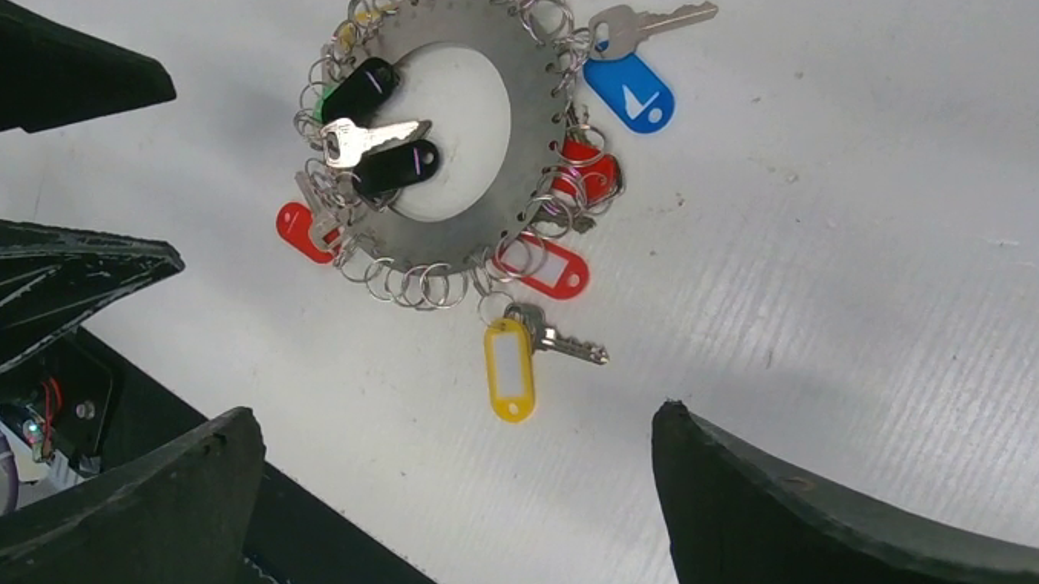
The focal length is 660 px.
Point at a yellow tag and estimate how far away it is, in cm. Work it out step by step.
Pixel: (511, 390)
Edge pixels: (505, 319), (513, 421)
Size in pixels = √((513 − 505)² + (421 − 319)²) = 102 px
Physical size ≈ 4.8 cm
Distance = focal length × physical size / size in pixels = 660 × 4.8 / 102 = 31.1 cm
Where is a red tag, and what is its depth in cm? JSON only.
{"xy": [294, 216], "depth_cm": 37.4}
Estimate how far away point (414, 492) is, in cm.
33.8
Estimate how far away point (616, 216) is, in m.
0.284
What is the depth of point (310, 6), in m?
0.367
